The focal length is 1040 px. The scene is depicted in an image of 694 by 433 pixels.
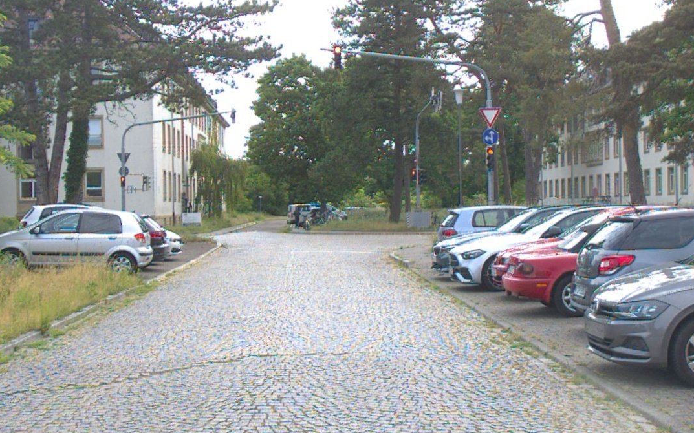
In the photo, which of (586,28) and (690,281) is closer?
(690,281)

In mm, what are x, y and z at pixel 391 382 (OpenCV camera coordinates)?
(384, 1368, 9008)

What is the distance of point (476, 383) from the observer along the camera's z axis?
901 cm

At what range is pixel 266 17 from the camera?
45598 millimetres

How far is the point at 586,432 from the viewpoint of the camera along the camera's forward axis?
719 centimetres

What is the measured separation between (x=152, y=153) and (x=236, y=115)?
11.5 meters

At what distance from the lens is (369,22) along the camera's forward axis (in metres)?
65.4

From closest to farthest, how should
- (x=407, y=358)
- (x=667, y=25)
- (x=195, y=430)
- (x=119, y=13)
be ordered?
(x=195, y=430) → (x=407, y=358) → (x=667, y=25) → (x=119, y=13)

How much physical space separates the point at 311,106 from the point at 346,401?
234 ft

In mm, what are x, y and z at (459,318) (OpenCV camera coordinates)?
(1569, 1353, 14618)

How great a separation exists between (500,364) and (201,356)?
3.04m

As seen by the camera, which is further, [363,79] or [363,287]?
[363,79]

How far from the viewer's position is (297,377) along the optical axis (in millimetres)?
9172

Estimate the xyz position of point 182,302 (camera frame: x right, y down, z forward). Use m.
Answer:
(-2.73, 1.35, 17.30)

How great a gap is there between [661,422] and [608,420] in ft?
1.33

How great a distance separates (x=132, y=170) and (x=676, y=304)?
215 feet

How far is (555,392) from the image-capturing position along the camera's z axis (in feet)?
28.9

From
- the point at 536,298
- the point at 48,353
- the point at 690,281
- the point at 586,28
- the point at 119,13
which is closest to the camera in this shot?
the point at 690,281

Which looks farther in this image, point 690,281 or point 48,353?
point 48,353

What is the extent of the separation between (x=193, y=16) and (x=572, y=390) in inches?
1508

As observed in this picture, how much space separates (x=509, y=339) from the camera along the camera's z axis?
12.7 m

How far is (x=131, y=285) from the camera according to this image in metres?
20.8

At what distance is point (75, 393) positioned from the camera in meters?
8.84
